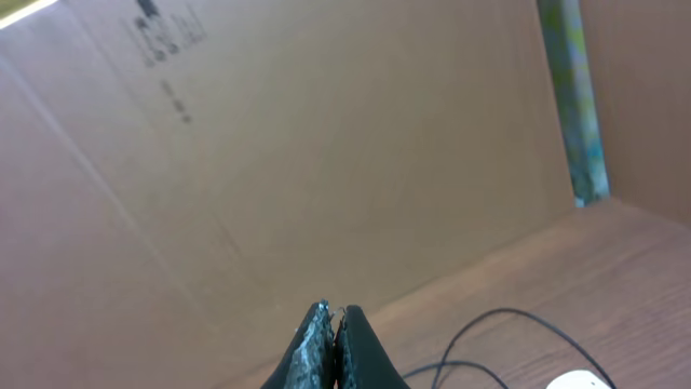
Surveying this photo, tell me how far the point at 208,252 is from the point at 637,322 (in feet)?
2.301

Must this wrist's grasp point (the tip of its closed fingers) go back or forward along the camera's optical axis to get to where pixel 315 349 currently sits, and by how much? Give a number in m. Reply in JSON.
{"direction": "back", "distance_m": 0.028}

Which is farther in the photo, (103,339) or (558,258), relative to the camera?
(103,339)

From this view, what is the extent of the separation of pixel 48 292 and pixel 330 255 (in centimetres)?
53.6

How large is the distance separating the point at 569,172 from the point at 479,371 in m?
0.440

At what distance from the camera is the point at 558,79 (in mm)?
644

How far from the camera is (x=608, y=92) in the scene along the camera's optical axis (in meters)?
0.626

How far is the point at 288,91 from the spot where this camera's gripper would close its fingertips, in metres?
0.548

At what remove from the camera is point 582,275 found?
60.0 cm

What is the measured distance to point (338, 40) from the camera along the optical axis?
0.577 metres

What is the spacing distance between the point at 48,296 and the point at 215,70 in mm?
534

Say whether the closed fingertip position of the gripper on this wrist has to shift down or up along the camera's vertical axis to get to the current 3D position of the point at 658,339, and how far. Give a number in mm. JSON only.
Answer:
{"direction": "down", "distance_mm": 162}

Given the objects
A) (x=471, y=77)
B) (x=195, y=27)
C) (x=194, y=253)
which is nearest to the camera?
(x=195, y=27)

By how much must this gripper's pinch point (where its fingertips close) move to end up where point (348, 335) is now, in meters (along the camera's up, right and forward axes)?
(0.005, 0.001, -0.022)

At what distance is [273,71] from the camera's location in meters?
0.581

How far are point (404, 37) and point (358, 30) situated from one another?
78 millimetres

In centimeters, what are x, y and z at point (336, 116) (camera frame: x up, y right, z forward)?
(13.5, -1.1, 61.6)

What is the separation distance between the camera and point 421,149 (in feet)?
2.149

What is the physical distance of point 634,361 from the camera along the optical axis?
1.496 ft

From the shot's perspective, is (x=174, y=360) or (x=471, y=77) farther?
(x=174, y=360)

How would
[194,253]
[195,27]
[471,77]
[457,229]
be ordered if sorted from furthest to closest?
[457,229] → [194,253] → [471,77] → [195,27]

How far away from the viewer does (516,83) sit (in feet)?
2.086

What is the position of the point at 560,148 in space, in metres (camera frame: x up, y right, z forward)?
(0.088, 0.433, 0.689)

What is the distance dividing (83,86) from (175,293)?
1.308 ft

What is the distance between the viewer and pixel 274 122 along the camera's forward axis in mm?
607

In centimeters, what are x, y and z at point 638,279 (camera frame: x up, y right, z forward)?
(-13.6, 46.7, 54.7)

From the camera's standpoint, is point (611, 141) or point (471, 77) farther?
point (611, 141)
